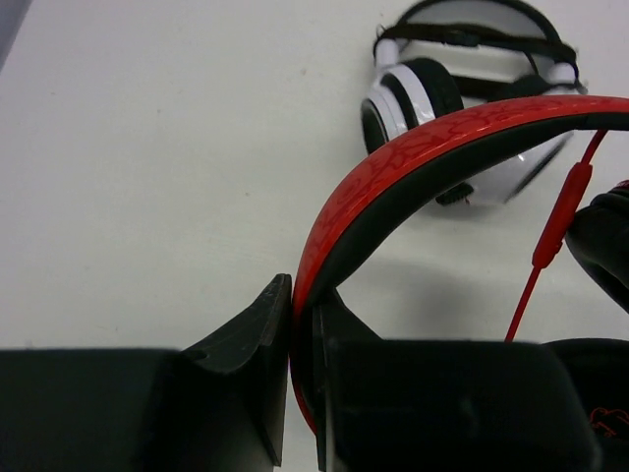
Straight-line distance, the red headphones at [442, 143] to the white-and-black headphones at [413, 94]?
17.1 centimeters or so.

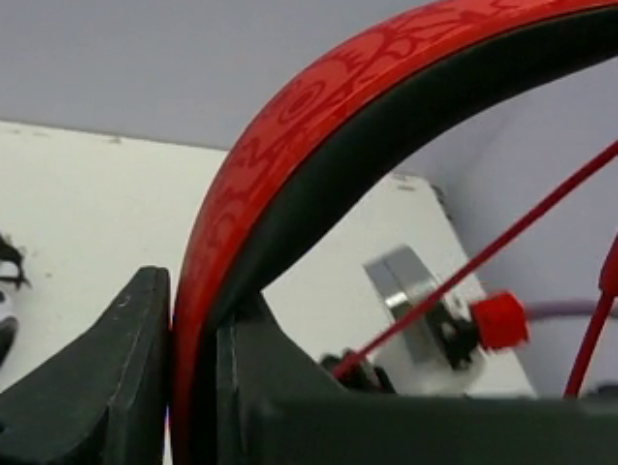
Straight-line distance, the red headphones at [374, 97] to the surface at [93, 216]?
69.1 centimeters or so.

